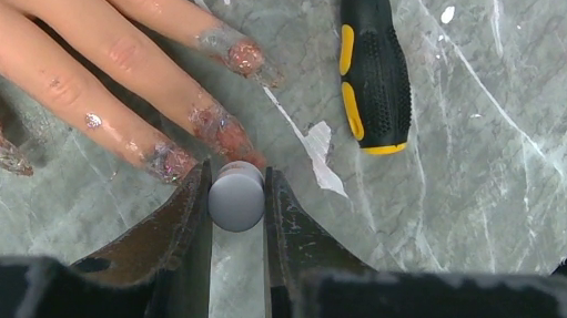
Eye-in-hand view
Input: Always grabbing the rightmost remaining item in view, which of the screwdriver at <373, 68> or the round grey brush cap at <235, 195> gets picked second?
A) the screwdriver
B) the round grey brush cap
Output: B
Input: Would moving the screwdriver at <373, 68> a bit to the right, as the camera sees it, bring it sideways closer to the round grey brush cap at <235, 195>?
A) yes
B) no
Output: B
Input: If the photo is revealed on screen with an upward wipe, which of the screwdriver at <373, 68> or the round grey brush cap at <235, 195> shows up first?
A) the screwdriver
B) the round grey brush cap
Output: B
